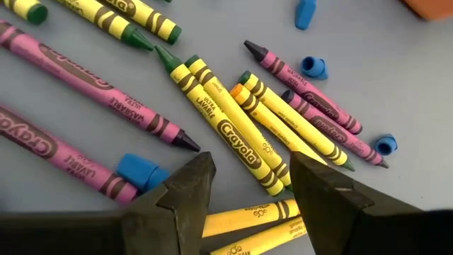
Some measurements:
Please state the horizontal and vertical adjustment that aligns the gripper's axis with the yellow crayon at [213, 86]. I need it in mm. left 17mm; up 36mm
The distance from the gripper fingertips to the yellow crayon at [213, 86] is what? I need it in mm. ~41mm
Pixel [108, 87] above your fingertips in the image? yes
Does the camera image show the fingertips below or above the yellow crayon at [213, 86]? below
